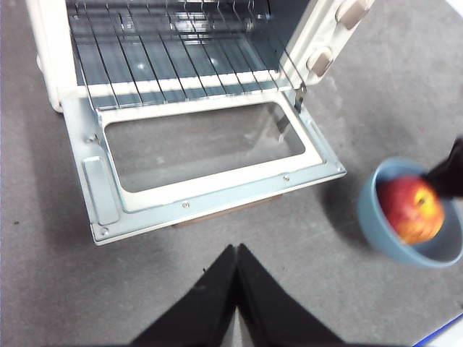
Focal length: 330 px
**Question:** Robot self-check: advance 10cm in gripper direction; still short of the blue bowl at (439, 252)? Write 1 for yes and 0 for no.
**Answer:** 1

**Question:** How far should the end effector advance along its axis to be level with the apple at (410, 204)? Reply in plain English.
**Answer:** Depth-wise, along the approach, the apple at (410, 204) lies in front of the fingers by 23.3cm.

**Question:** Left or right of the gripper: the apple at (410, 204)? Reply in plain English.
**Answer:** With respect to the fingers, the apple at (410, 204) is located on the right.

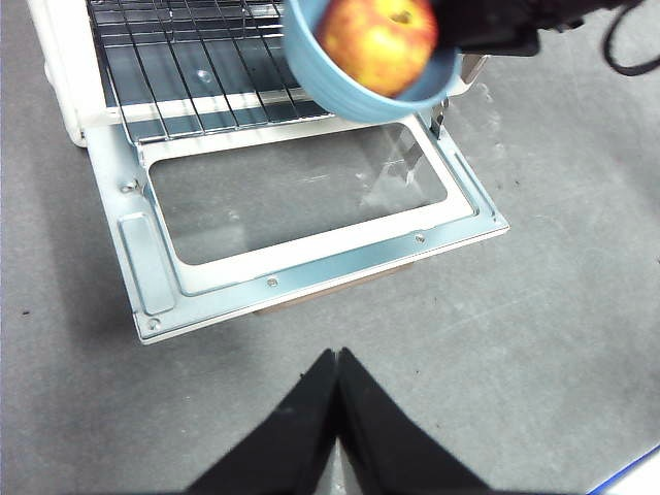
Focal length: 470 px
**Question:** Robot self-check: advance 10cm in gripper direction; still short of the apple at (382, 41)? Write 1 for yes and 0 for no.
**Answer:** 1

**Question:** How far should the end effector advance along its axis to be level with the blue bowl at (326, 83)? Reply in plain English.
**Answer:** Depth-wise, along the approach, the blue bowl at (326, 83) lies in front of the fingers by 19.1cm.

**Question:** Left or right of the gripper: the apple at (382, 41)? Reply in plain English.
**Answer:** With respect to the fingers, the apple at (382, 41) is located on the right.

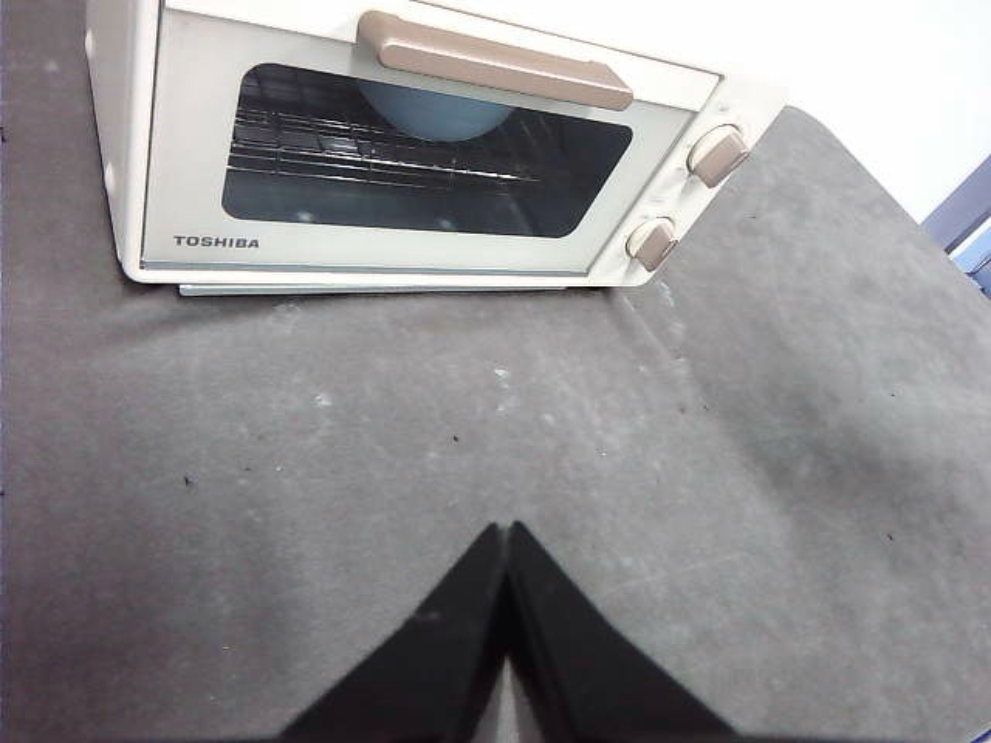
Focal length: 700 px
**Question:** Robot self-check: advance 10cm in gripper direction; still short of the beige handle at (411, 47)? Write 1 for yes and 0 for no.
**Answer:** 1

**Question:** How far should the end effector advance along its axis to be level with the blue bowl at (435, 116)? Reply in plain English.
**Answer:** Depth-wise, along the approach, the blue bowl at (435, 116) lies in front of the fingers by 27.8cm.

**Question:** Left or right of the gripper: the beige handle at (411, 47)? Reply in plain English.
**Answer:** With respect to the fingers, the beige handle at (411, 47) is located on the left.

